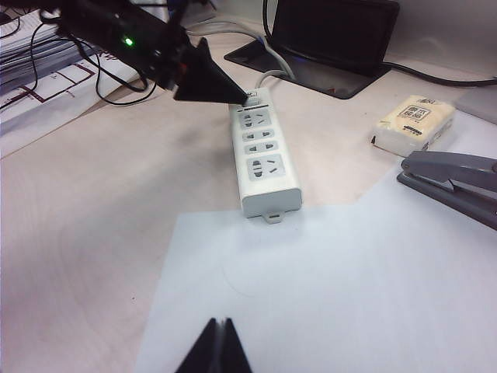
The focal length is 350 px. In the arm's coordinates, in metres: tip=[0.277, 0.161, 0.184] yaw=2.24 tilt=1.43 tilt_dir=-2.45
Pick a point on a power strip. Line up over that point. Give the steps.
Power strip: at (268, 183)
Going straight down, the gripper lands: below the image
Gap right in the image ≈ 0.005 m
Gap up in the image ≈ 0.199 m
Image right, in the arm's axes = (cos(yaw), sin(yaw)) = (cos(2.24), sin(2.24)) = (-0.620, 0.784)
Image up, in the arm's axes = (-sin(yaw), cos(yaw)) = (-0.784, -0.620)
Move = gap right * image right + gap up * image up = 0.005 * (-0.620, 0.784) + 0.199 * (-0.784, -0.620) = (-0.159, -0.119) m
Target = tip + move = (0.277, 0.161) + (-0.159, -0.119) = (0.118, 0.042) m
Distance to move = sqrt((-0.159)^2 + (-0.119)^2) = 0.199 m
Lined up already (within 0.02 m)? 0.199 >= 0.02, so no
